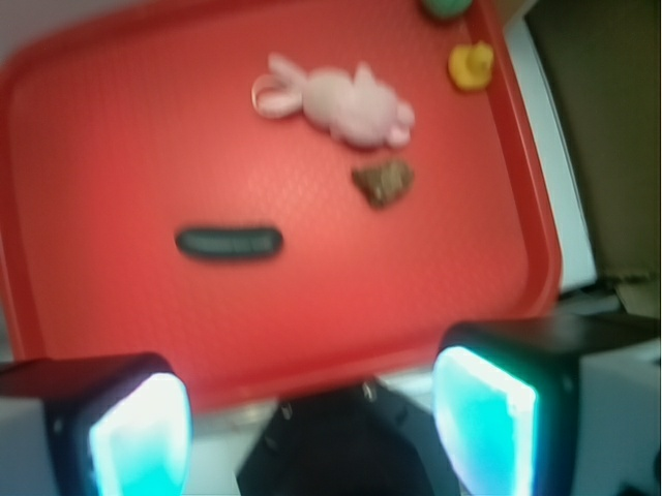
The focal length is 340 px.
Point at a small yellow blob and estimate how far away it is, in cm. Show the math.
Pixel: (470, 64)
Edges: (471, 44), (471, 90)
Apparent size = 90 − 44 = 46 px
Real size ≈ 3.4 cm
Distance = focal length × real size ÷ apparent size = 340 × 3.4 ÷ 46 = 25.1 cm
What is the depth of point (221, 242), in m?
0.23
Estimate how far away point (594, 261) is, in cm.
26.4
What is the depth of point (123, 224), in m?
0.25
